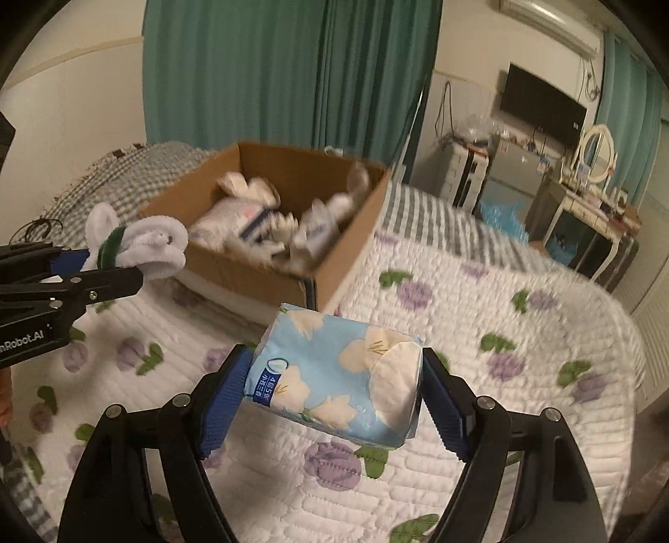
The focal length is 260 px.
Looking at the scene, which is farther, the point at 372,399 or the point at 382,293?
the point at 382,293

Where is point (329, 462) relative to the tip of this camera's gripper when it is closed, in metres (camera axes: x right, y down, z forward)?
(-0.005, 0.107, 0.037)

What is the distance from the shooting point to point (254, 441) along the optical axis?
6.85 inches

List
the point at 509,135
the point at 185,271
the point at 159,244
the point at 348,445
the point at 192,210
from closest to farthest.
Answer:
1. the point at 159,244
2. the point at 348,445
3. the point at 185,271
4. the point at 192,210
5. the point at 509,135

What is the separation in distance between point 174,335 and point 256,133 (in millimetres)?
1508

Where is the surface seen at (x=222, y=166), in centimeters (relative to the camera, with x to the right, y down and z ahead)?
(-15.0, -15.3, 29.9)

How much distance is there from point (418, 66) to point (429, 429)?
2.234m

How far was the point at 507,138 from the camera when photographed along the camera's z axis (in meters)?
1.235

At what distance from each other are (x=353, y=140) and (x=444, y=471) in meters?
2.251

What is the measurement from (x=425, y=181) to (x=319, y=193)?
6.304 ft

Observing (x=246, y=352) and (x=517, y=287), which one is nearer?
(x=246, y=352)

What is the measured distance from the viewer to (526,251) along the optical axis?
1.300 feet

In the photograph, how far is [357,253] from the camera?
0.240 m

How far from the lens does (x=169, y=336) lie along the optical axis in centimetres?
23.3

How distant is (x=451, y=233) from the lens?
396 millimetres

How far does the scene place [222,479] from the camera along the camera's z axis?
142mm

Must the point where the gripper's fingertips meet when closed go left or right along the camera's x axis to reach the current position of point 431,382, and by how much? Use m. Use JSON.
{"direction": "right", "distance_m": 0.037}

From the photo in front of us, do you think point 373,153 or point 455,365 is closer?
point 455,365

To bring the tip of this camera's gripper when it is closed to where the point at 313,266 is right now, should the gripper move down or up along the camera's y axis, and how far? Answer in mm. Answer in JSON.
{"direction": "up", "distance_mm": 49}

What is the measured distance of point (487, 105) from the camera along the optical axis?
4.350 feet

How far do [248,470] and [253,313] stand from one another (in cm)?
14.0

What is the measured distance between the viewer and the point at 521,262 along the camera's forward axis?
35.9cm

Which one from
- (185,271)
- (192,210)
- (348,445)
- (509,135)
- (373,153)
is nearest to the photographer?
(348,445)

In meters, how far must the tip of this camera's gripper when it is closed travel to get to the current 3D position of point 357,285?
0.181

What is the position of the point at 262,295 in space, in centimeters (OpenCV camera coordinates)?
(-5.6, 1.2, 19.6)

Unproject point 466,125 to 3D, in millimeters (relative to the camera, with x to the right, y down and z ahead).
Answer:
(953, -1121, 1439)

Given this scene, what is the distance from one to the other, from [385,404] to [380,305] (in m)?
0.205
